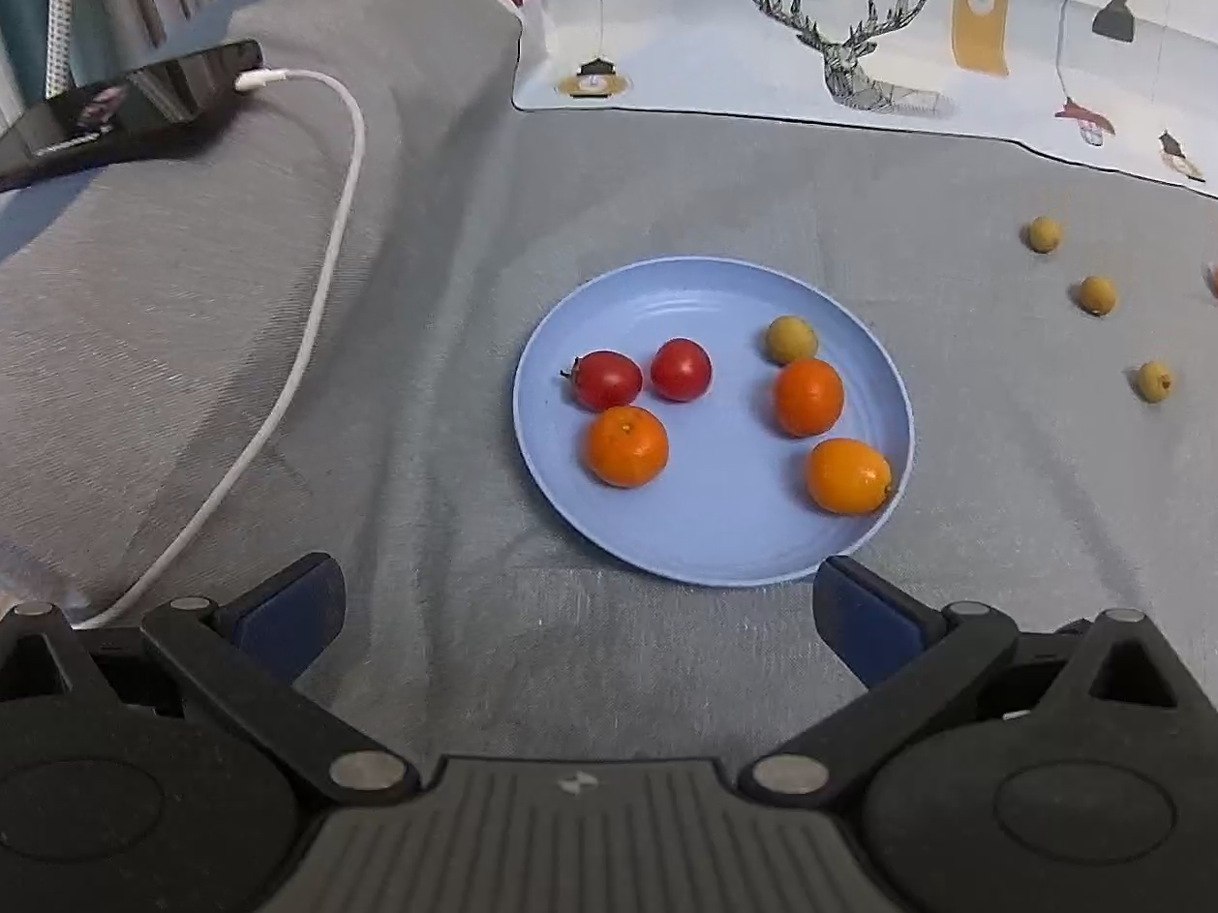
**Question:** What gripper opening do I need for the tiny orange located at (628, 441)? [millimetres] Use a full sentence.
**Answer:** To fit around the tiny orange located at (628, 441), the fingers should spread 38 mm.

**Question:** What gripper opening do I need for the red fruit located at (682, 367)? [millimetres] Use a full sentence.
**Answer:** To fit around the red fruit located at (682, 367), the fingers should spread 31 mm.

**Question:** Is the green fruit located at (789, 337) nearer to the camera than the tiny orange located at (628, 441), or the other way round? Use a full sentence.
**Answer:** In this photo, of the tiny orange located at (628, 441) and the green fruit located at (789, 337), the one closer to the camera is the tiny orange.

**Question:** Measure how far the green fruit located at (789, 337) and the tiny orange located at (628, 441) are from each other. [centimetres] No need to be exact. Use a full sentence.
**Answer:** The direct distance between the green fruit located at (789, 337) and the tiny orange located at (628, 441) works out to 11 cm.

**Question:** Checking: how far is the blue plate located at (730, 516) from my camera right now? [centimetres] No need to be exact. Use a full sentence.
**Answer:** The blue plate located at (730, 516) sits 32 cm from the camera.

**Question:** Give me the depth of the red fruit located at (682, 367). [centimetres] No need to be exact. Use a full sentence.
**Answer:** Relative to the camera, the red fruit located at (682, 367) sits at a depth of 35 cm.

